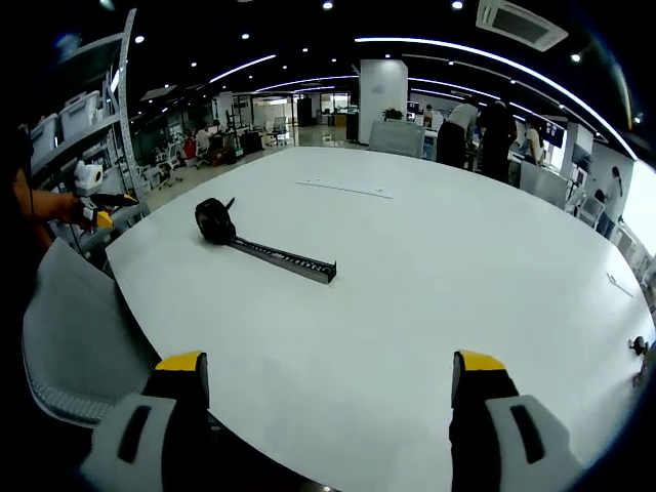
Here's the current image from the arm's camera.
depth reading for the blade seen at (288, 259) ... 33.9 cm
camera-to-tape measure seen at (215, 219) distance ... 37.2 cm
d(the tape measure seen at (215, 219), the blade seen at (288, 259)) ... 17.6 cm
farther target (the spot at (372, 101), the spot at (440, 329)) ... the spot at (372, 101)
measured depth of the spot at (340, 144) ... 462.5 cm
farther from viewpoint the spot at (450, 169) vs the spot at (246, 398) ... the spot at (450, 169)
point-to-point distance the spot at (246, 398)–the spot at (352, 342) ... 13.5 cm
